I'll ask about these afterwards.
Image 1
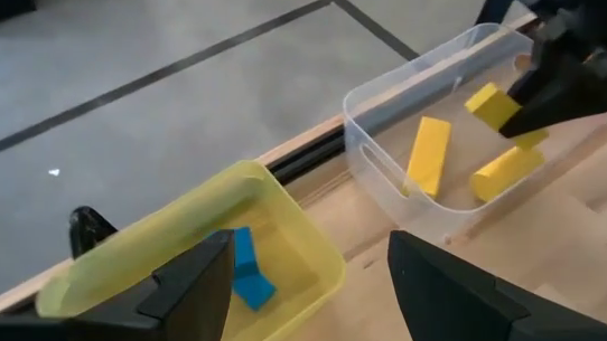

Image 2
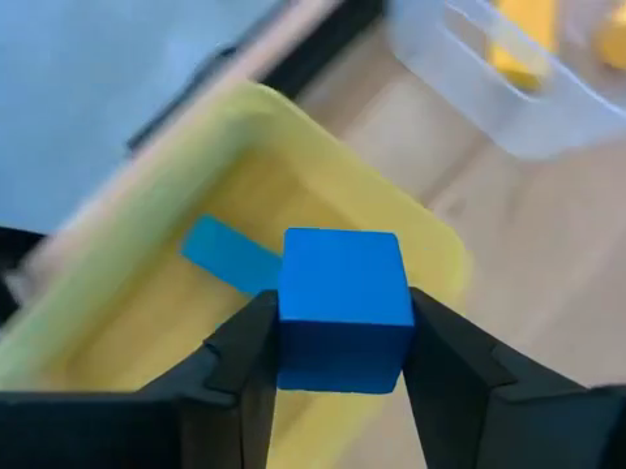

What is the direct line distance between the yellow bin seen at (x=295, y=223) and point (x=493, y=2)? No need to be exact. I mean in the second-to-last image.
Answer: That's roughly 43 centimeters.
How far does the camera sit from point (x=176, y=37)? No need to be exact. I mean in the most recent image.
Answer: 114 centimeters from the camera.
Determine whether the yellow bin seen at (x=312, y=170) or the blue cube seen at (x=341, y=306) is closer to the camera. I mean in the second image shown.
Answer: The nearer one is the blue cube.
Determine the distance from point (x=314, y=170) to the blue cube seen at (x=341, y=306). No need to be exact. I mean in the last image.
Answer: Approximately 14 centimeters.
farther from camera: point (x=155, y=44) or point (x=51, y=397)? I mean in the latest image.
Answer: That would be point (x=155, y=44).
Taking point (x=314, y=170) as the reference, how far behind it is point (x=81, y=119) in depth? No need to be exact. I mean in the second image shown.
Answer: About 88 centimeters further away.
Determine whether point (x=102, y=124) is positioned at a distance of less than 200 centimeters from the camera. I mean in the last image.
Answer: yes
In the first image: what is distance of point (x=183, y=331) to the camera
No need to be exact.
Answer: Looks like 6 centimeters.
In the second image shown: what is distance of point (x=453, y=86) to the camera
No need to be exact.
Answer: 23 centimeters.
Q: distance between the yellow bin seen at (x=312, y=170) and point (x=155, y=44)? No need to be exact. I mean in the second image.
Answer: Estimated: 112 centimeters.
